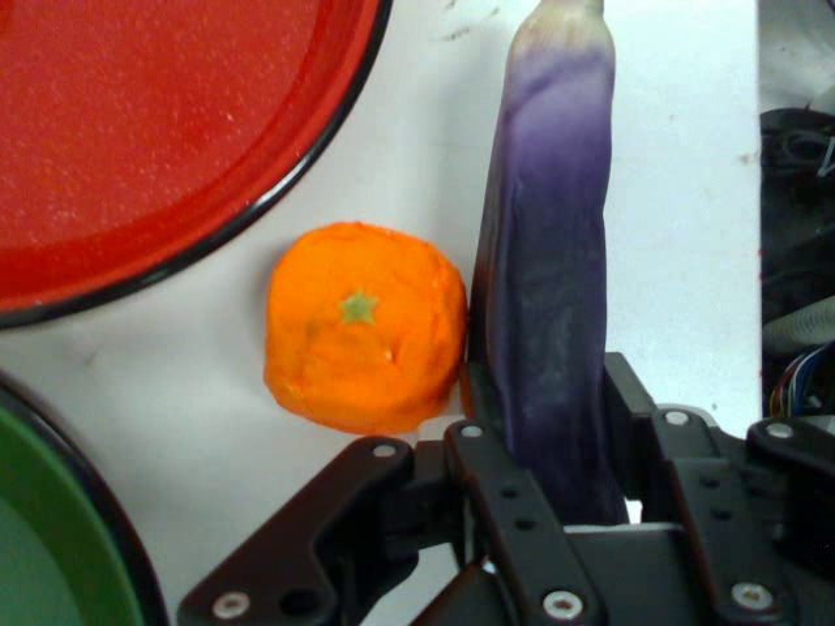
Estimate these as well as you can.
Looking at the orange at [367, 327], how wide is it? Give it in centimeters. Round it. 5
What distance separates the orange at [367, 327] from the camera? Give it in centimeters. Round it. 19
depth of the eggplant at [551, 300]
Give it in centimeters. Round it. 18
